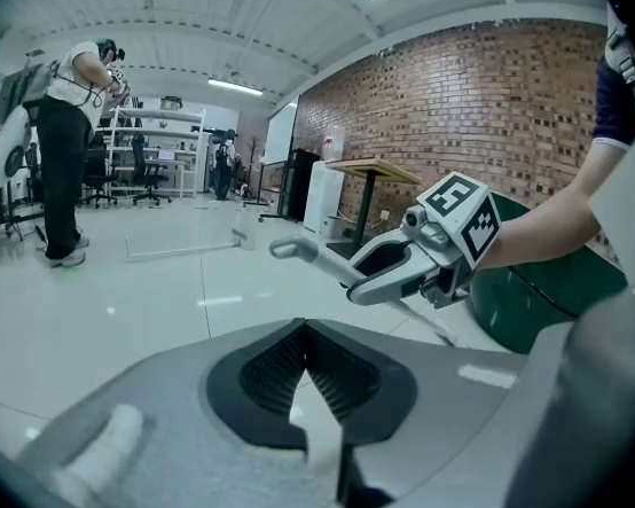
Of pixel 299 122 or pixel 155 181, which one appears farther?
pixel 299 122

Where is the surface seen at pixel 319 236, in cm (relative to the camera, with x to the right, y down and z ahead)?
(2.0, -18.8, 189.2)

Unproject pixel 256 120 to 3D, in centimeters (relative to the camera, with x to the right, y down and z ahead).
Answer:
(-162.3, -360.6, 372.0)

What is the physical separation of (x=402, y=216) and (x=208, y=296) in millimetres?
1642

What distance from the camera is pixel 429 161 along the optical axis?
1257 mm

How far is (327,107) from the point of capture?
6.963 feet

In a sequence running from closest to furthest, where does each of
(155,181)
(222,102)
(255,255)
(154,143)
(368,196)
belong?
(255,255)
(368,196)
(155,181)
(154,143)
(222,102)

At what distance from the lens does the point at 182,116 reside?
236.6cm

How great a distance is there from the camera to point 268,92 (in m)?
3.152

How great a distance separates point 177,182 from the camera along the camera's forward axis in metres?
2.883

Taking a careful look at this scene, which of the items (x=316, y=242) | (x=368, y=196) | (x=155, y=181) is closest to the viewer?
(x=368, y=196)

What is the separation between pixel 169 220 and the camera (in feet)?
4.733

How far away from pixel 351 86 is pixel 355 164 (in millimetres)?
1751

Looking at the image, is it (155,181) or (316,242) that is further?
(155,181)

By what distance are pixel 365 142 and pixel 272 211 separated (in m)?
1.771

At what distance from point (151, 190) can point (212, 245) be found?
241.4 centimetres

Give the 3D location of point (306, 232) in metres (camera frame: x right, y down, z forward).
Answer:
(-0.126, -0.255, 2.011)

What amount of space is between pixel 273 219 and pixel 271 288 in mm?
1694

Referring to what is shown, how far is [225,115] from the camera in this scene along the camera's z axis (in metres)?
3.508

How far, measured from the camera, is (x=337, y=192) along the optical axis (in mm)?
1969

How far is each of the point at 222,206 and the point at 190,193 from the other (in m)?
1.625

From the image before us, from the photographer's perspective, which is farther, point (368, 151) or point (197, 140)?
point (197, 140)

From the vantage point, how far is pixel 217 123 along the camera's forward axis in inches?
137.87
